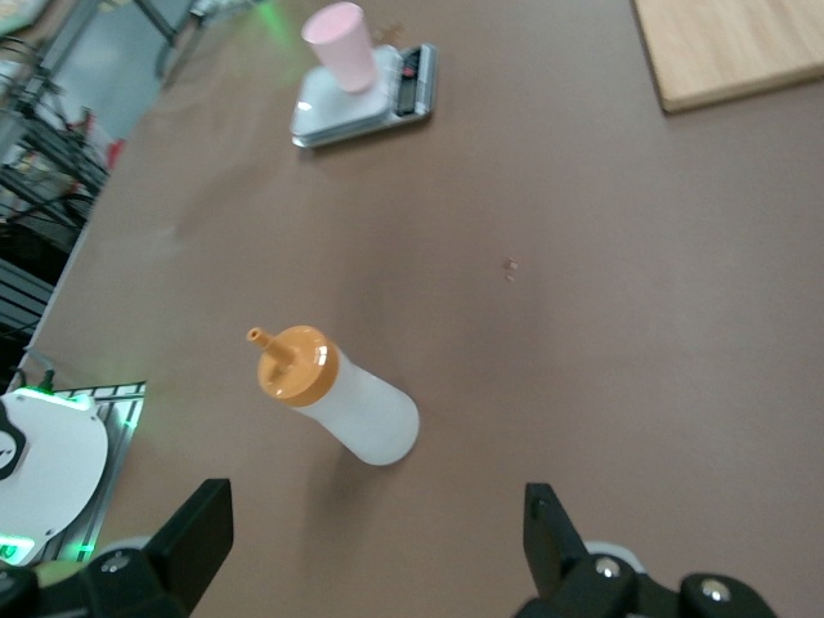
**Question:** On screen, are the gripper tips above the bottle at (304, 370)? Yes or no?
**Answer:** No

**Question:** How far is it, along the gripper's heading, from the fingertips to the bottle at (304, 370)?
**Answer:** 158 mm

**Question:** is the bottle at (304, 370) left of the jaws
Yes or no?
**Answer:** Yes

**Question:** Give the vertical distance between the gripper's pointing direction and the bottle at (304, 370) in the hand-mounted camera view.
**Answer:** Up: 4 mm

